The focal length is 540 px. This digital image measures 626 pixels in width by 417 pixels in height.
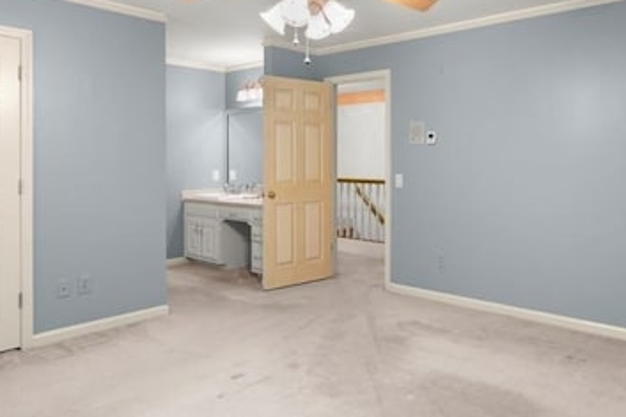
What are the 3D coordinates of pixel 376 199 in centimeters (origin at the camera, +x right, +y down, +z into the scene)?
(109, -16, 894)

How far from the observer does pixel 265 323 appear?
175 inches

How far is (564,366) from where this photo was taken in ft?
10.9

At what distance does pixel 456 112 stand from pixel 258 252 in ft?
8.34

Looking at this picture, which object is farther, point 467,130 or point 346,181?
point 346,181

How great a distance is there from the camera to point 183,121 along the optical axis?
699 centimetres

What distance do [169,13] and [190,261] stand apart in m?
3.27

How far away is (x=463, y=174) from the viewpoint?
4650mm

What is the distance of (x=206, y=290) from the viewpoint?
5617 mm

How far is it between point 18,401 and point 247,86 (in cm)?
434

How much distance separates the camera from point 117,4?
4.34m

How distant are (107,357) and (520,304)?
303 centimetres

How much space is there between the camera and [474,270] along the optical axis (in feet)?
15.2

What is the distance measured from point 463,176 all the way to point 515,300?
1.13 metres

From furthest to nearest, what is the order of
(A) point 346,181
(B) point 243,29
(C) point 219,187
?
1. (A) point 346,181
2. (C) point 219,187
3. (B) point 243,29

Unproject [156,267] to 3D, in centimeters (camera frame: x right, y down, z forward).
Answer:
(-123, 46, 481)

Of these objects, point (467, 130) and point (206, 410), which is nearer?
point (206, 410)

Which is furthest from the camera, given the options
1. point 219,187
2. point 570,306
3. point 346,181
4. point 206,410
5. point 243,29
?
point 346,181

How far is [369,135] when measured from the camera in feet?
31.5

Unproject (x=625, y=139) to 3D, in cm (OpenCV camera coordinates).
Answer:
(224, -49, 358)

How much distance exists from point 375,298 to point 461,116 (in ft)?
6.06

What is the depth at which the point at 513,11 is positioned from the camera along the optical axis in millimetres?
4083
